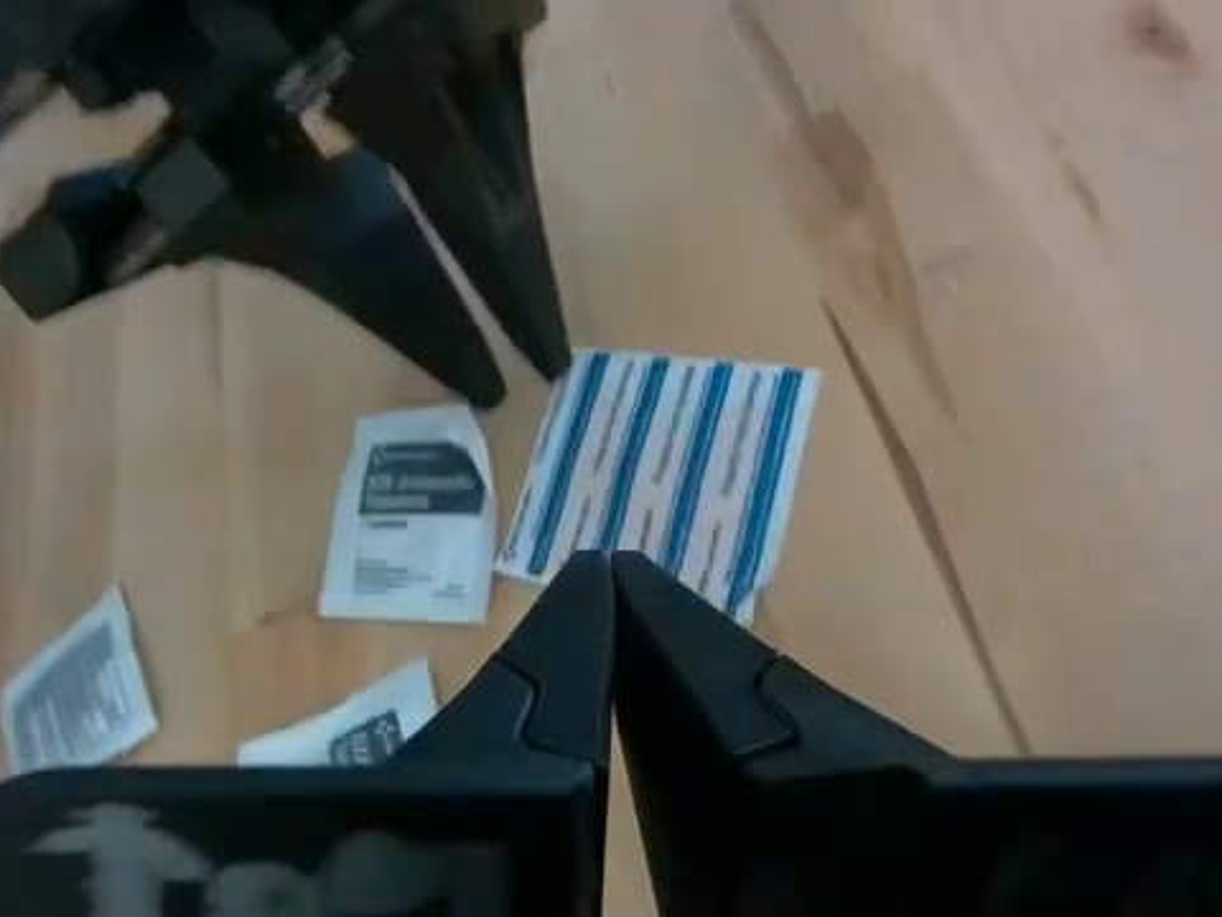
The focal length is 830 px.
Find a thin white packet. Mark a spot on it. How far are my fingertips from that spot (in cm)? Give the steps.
Where the fingertips would meet: pixel (627, 596), depth ≈ 10.9 cm
Thin white packet: pixel (416, 513), depth ≈ 21.3 cm
Ahead = object depth - fingertip depth = 21.3 - 10.9 = 10.4 cm
Right of the fingertips ≈ -4.4 cm
Down from the fingertips ≈ -0.3 cm
Distance = √(ahead² + right² + down²) = √(10.4² + (-4.4)² + (-0.3)²) = 11.3 cm
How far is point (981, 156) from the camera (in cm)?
18.1
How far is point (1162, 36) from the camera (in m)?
0.173
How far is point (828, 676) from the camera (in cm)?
15.8
